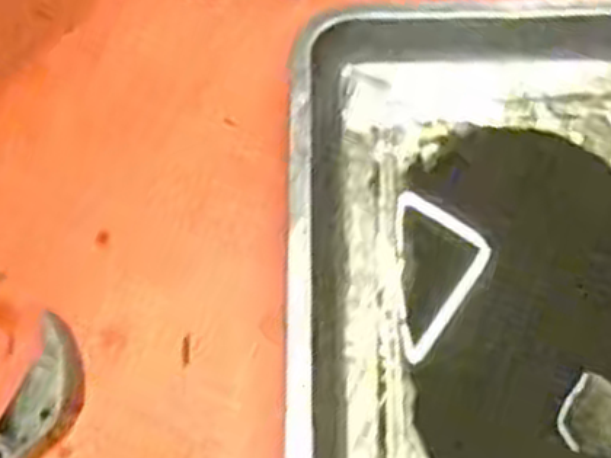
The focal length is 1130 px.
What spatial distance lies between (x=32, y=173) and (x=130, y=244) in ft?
0.260

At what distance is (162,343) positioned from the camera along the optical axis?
0.645 metres

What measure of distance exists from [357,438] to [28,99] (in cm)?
30.0

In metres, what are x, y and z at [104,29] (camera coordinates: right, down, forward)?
(-0.130, -0.130, 0.738)

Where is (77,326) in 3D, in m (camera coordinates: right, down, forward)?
(-0.126, 0.054, 0.650)

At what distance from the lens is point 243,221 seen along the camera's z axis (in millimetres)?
680

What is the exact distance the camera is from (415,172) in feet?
2.237

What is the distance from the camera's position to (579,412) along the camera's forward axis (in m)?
0.598

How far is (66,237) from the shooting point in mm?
681

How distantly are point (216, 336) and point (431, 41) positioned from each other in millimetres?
220

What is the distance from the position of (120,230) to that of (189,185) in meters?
0.050

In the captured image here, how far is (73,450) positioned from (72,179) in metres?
0.171

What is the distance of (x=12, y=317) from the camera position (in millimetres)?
666

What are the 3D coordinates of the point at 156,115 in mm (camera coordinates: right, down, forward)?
(-93, -72, 716)

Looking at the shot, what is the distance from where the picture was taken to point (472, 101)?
2.252 ft

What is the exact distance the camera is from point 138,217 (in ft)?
2.261

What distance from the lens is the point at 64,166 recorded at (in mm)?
705

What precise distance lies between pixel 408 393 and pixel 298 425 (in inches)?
3.14
